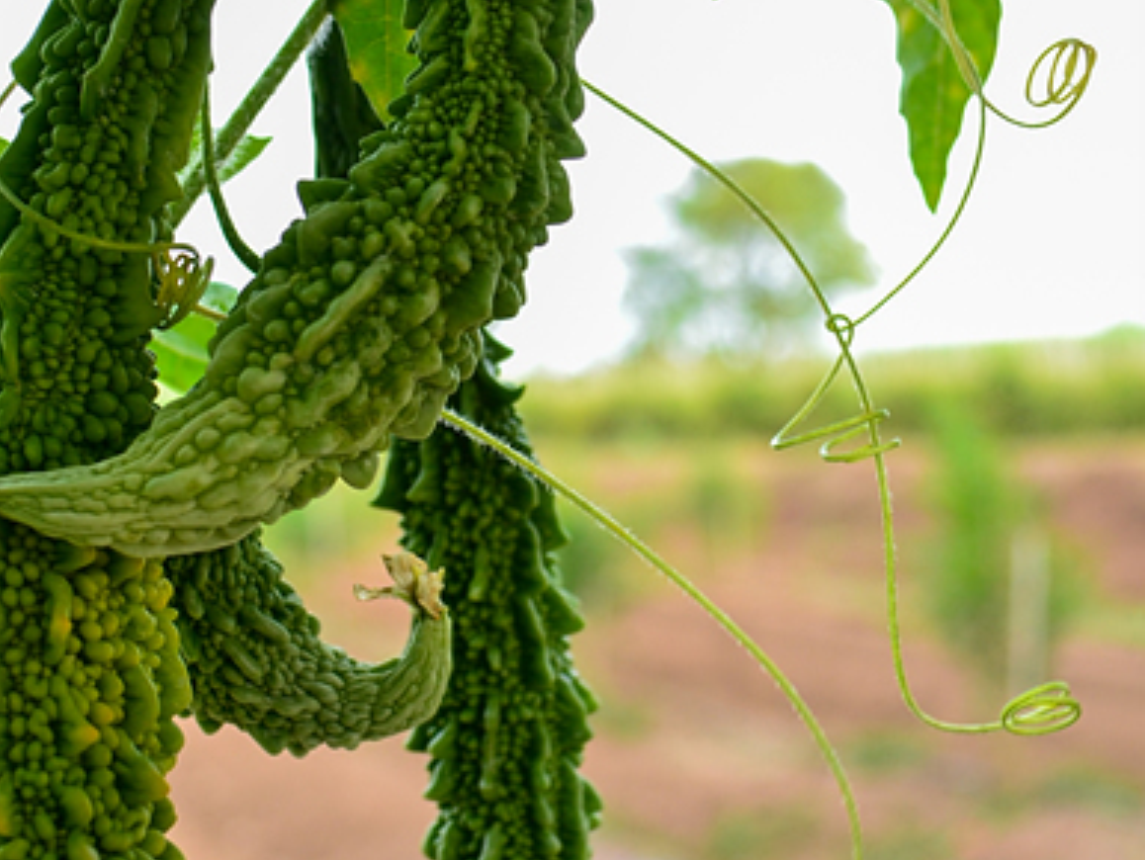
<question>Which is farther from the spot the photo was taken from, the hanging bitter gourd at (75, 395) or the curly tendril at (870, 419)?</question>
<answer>The curly tendril.</answer>
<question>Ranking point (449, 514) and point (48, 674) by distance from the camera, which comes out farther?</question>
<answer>Point (449, 514).</answer>
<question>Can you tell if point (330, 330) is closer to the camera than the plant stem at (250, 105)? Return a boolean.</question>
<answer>True</answer>
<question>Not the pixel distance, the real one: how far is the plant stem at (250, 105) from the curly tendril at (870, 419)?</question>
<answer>114 millimeters.</answer>
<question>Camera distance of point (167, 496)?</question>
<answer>294 millimeters.</answer>
